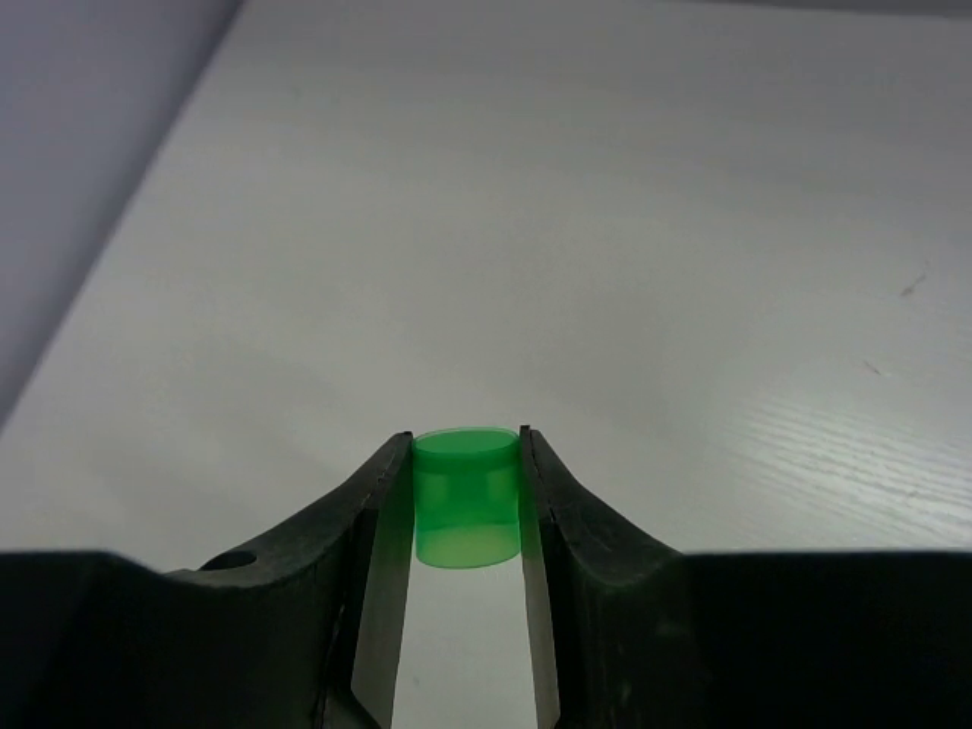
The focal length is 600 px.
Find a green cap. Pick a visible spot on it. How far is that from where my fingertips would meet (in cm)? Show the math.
Where the fingertips would meet: at (467, 446), depth ≈ 14.9 cm
Green cap: at (467, 471), depth ≈ 13.2 cm
Ahead = object depth − fingertip depth = 13.2 − 14.9 = -1.7 cm
Right of the fingertips ≈ 0.0 cm
Down from the fingertips ≈ 0.3 cm
Total distance = √(ahead² + right² + down²) = √((-1.7)² + 0.0² + 0.3²) = 1.7 cm
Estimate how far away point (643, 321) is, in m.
0.372
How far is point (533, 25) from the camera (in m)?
0.464
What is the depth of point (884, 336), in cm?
32.9
